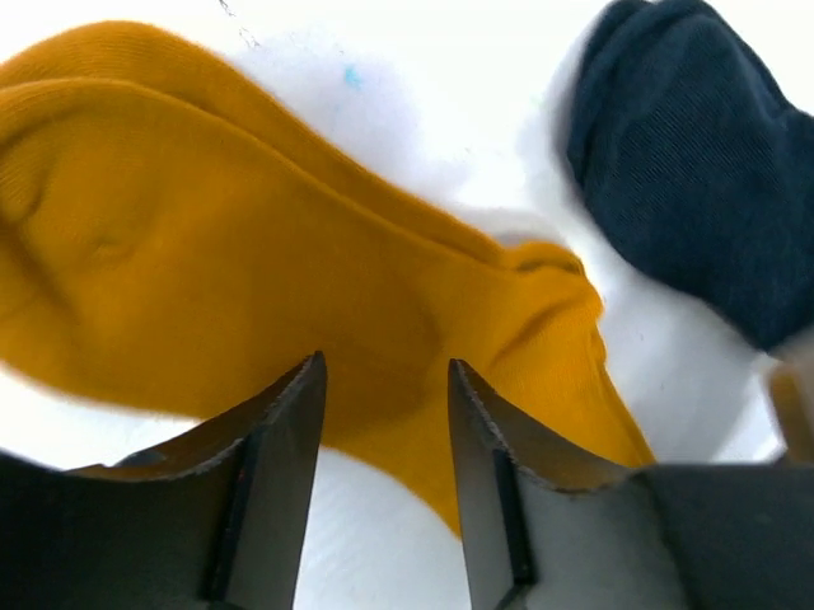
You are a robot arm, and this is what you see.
If this image is rotated 90 degrees clockwise, would the dark navy sock at (691, 151) end up below or above the gripper?
Below

If the image is split into two equal columns numbered 0 and 1 from the left, which holds the dark navy sock at (691, 151), column 1 or column 0?
Column 1

From the camera's own point of view, is the orange fabric at (193, 244) toward its left or right?
Left

